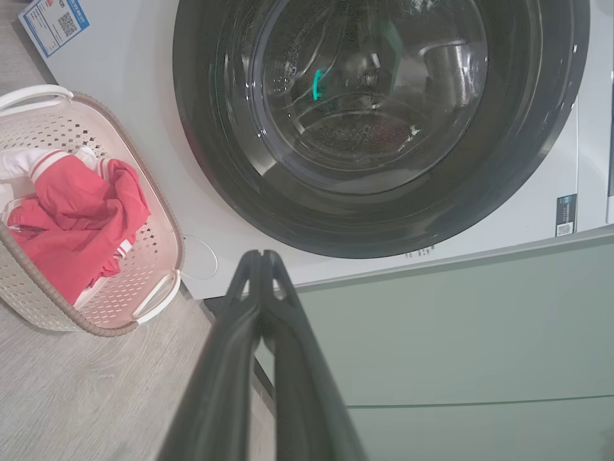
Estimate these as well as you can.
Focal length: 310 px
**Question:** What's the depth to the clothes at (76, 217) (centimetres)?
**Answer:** 39.8 centimetres.

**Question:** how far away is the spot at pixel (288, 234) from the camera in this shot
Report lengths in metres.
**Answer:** 0.520 metres.

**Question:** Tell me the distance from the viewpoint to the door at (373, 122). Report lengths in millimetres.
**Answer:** 482 millimetres.

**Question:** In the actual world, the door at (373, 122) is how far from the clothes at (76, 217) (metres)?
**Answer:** 0.448 metres.

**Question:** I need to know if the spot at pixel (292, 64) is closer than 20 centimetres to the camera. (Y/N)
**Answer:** N.

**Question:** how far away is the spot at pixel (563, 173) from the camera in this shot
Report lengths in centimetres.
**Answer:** 46.8 centimetres.

